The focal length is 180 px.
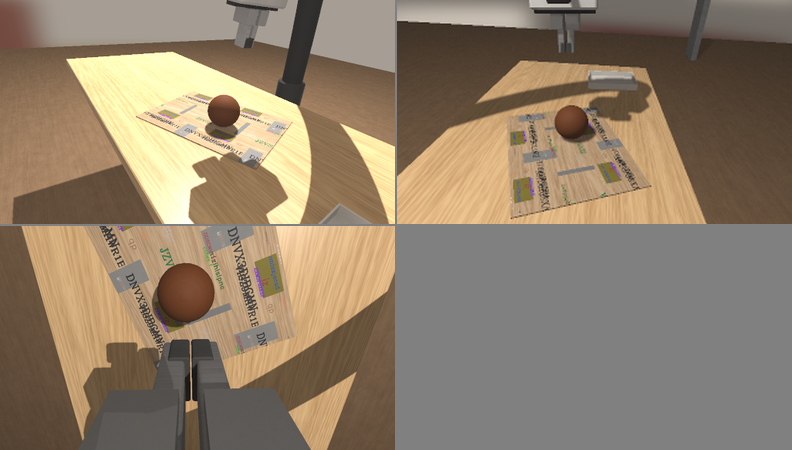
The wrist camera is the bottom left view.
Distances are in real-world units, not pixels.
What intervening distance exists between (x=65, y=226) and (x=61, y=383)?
114.5 cm

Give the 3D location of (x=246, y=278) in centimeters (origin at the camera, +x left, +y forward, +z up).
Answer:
(-6.7, 25.7, 8.2)

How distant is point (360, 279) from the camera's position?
0.261m

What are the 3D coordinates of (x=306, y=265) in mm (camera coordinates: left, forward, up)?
(-145, 255, 96)

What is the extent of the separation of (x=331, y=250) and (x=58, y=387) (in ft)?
4.575

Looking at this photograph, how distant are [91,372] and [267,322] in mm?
308

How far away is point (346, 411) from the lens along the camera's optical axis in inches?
44.05

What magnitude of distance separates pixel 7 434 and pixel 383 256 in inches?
80.49

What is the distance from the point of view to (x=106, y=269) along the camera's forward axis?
0.252 m

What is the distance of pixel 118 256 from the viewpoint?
24.6cm

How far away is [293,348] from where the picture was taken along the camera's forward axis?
295 millimetres

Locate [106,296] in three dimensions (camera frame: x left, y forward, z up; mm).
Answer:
(138, 266, 62)

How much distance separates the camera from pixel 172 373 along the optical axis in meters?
0.071

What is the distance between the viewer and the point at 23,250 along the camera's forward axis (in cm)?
81.4

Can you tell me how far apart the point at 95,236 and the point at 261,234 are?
218 millimetres

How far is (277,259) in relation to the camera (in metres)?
0.250

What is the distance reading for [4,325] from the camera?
936 millimetres
